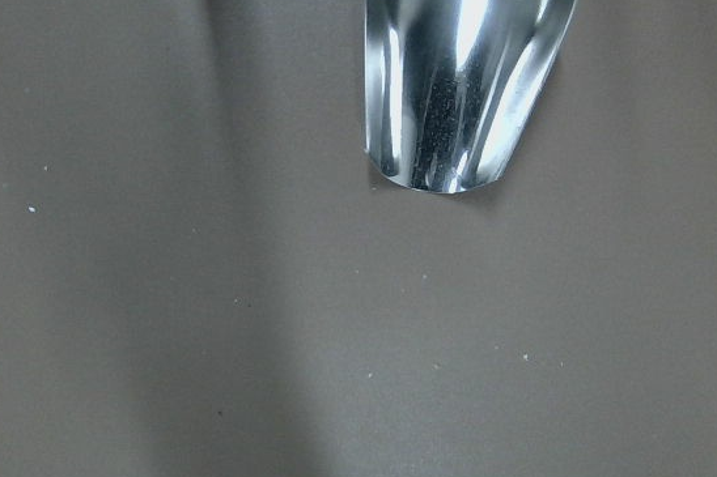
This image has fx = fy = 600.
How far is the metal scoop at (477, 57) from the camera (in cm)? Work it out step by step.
Actual size ≈ 9.2 cm
Edge pixels: (364, 57), (555, 57)
Apparent size = 555 - 364 = 191 px
Distance = focal length · actual size / apparent size = 600 · 9.2 / 191 = 28.9 cm
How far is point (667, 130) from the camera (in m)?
0.317
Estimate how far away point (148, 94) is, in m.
0.320
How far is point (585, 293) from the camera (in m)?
0.322
